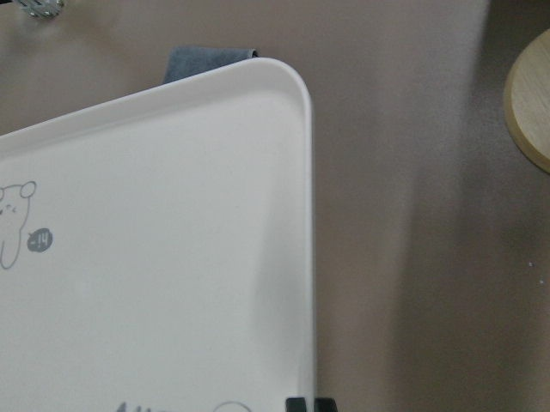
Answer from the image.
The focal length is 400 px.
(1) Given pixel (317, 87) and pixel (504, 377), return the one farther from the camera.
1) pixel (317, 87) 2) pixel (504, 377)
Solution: 1
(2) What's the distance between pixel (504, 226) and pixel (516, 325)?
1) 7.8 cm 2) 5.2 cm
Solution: 1
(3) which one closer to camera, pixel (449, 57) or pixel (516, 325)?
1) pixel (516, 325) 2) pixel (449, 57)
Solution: 1
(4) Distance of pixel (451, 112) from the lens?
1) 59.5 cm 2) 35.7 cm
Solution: 2
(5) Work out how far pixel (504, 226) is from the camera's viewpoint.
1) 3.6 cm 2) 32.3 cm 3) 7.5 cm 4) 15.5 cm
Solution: 2
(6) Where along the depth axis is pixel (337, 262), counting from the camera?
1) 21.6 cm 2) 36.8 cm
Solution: 2
